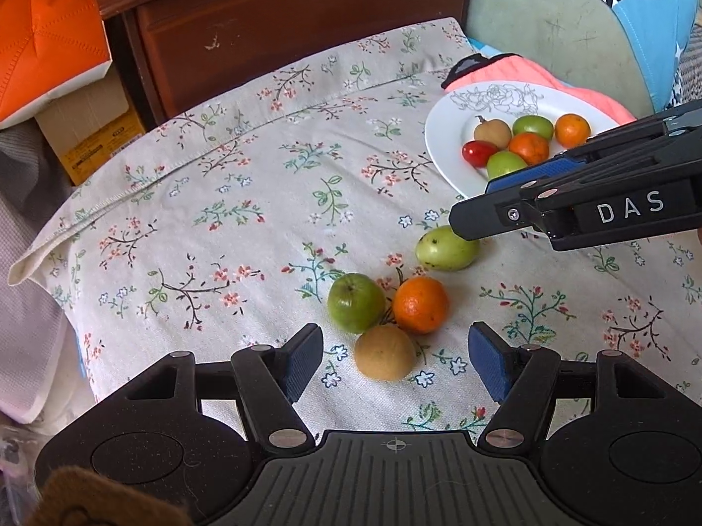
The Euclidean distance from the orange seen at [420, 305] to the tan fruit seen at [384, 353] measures 3.0 cm.
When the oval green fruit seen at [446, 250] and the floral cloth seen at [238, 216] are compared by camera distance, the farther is the floral cloth.
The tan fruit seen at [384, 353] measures 3.0 cm across.
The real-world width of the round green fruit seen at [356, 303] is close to 2.9 cm.
